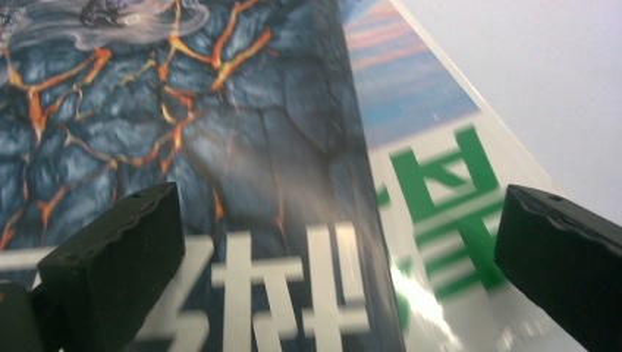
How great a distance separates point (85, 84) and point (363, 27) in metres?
0.122

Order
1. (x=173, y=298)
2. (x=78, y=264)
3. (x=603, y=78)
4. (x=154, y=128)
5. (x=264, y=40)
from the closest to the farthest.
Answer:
(x=78, y=264), (x=173, y=298), (x=154, y=128), (x=264, y=40), (x=603, y=78)

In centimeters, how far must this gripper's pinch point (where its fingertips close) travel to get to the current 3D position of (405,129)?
3.9

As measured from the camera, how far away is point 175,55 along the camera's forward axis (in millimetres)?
133

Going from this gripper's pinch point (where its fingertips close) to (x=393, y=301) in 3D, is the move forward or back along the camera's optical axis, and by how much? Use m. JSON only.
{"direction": "back", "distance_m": 0.022}

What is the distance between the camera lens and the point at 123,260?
0.062 m

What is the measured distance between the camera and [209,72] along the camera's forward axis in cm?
12.7

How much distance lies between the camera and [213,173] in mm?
106

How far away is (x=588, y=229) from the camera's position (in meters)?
0.062

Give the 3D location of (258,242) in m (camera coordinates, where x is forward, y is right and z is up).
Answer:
(0.096, -0.015, -0.020)

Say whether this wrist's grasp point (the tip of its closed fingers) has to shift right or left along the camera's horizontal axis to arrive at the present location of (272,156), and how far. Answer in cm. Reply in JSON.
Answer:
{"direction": "left", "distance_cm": 2.2}

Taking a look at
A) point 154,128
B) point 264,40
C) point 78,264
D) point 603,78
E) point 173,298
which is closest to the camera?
point 78,264

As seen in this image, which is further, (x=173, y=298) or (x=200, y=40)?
(x=200, y=40)

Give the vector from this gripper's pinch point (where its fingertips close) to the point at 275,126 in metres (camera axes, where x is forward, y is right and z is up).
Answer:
(0.002, -0.021, 0.024)

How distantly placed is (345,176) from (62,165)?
0.319 ft

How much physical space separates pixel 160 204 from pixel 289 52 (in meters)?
0.086

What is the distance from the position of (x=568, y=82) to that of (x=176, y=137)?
0.600 ft

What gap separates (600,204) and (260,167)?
13.5cm

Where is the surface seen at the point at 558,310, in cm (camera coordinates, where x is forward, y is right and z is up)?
(6.8, 5.4, -2.9)

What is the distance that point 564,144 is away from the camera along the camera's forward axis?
0.140m

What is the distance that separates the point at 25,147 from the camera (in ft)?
0.371

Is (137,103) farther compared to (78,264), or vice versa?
(137,103)

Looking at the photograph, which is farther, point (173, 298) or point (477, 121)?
point (477, 121)

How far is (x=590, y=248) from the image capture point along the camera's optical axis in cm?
6.0

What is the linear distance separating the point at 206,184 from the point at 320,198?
3.8 centimetres

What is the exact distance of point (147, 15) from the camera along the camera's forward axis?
0.476ft

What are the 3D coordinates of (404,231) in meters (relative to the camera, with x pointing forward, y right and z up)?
(0.105, 0.031, -0.018)
